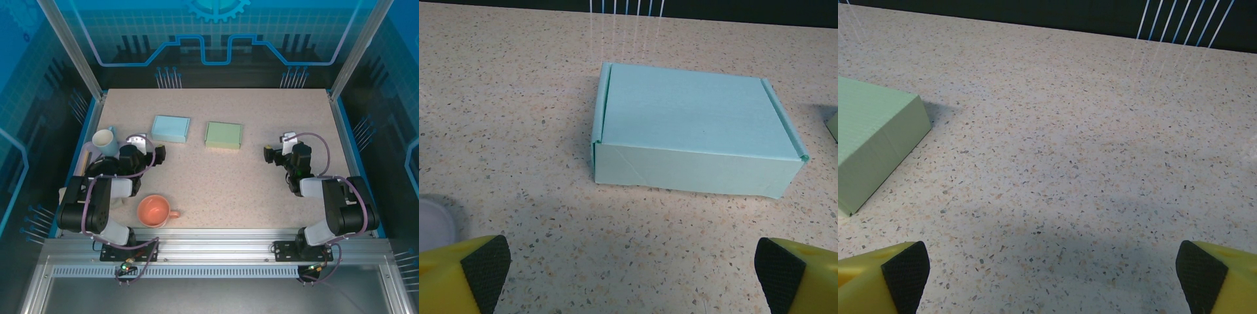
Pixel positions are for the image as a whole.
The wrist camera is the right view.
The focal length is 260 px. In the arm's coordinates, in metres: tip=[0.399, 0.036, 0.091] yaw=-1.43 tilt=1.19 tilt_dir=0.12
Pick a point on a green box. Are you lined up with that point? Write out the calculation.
Green box: at (874, 140)
Where the gripper would land if lowered vertically: (1044, 307)
Error right in the image ≈ -0.133 m
Error up in the image ≈ 0.104 m
Image right, in the arm's axes = (cos(yaw), sin(yaw)) = (cos(-1.43), sin(-1.43)) = (0.140, -0.990)
Image up, in the arm's axes = (-sin(yaw), cos(yaw)) = (0.990, 0.140)
Move = error right × image right + error up × image up = -0.133 × (0.140, -0.990) + 0.104 × (0.990, 0.140) = (0.084, 0.146) m
Goal = tip + move = (0.399, 0.036) + (0.084, 0.146) = (0.483, 0.182) m
Distance to move = √(0.084² + 0.146²) = 0.168 m
Lined up (within 0.02 m)? 0.168 ≥ 0.02, so no
